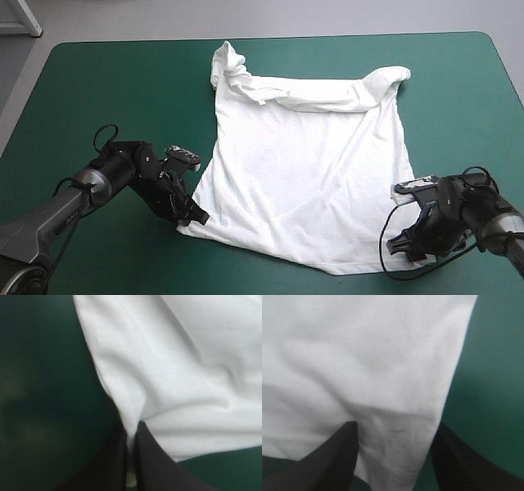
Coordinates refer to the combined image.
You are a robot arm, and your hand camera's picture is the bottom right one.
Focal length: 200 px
- shift to point the jaws at the stitched hem seen at [389, 460] (mm): left 3; down 14
